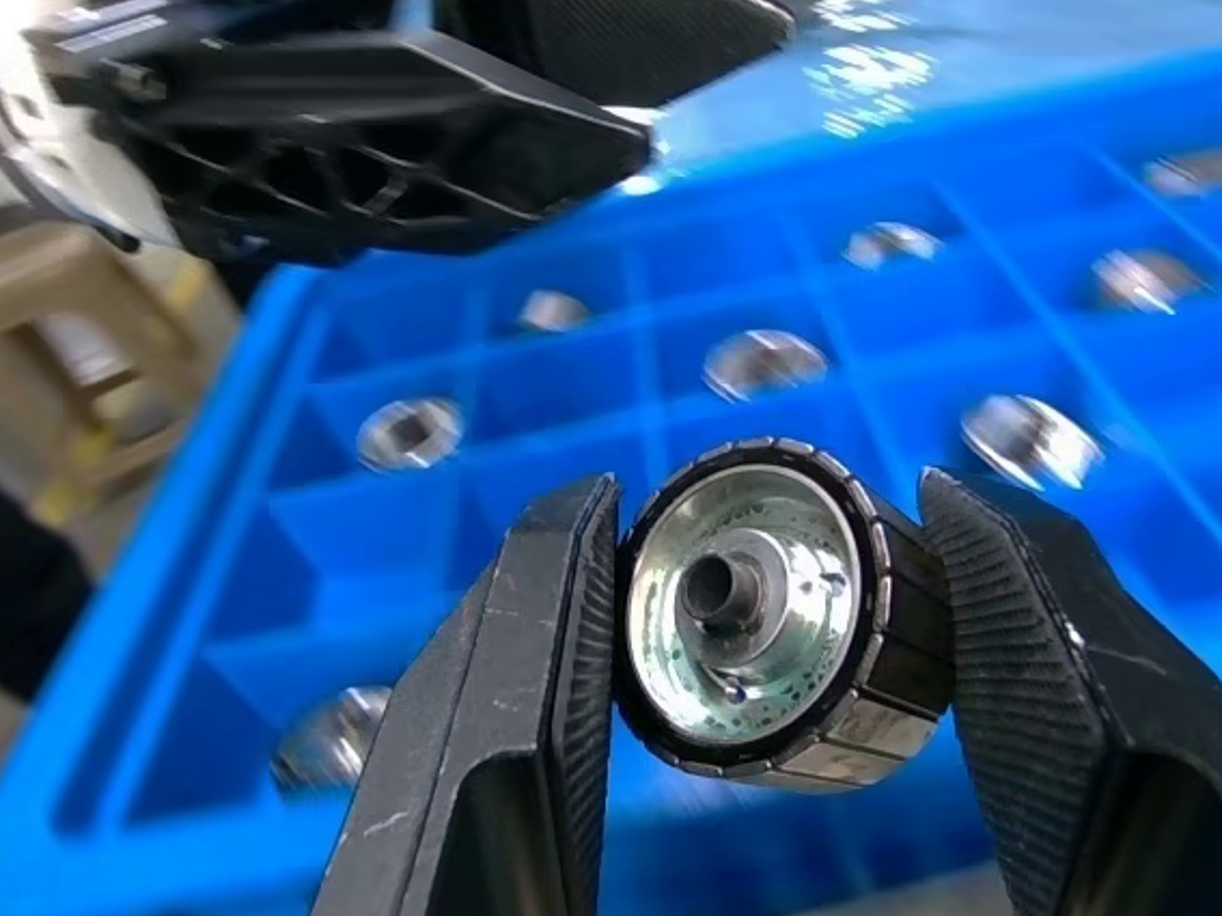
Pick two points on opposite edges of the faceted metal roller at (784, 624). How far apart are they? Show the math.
True size ~ 3.5 cm
Edge pixels: (784, 440), (784, 787)
Apparent size = 787 - 440 = 347 px
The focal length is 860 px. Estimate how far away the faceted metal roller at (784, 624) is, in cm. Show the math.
Depth = focal length * true size / apparent size = 860 * 3.5 / 347 = 8.7 cm
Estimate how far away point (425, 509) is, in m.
0.22
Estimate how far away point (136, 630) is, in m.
0.17
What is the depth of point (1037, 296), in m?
0.23
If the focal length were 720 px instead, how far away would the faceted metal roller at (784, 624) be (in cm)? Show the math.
Depth = focal length * true size / apparent size = 720 * 3.5 / 347 = 7.3 cm
